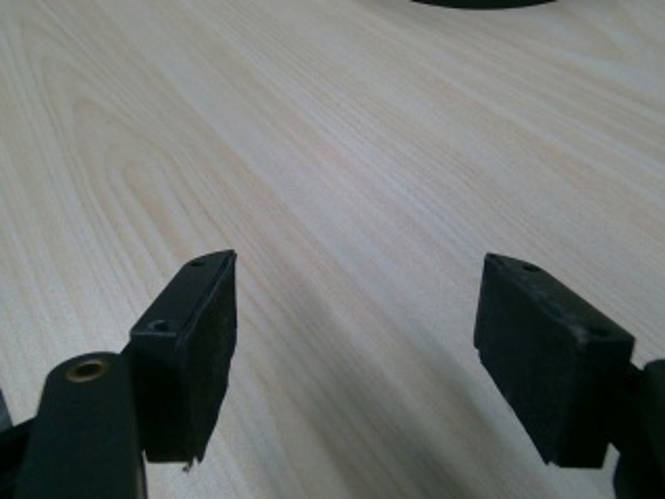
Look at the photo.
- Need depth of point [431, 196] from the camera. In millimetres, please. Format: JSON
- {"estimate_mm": 152}
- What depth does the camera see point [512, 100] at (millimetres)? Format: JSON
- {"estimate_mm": 168}
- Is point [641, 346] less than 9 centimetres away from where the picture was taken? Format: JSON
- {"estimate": false}
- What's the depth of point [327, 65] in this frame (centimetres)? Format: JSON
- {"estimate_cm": 18.9}
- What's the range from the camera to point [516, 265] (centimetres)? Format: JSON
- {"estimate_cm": 9.0}
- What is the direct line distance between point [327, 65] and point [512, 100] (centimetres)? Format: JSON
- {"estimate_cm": 7.5}
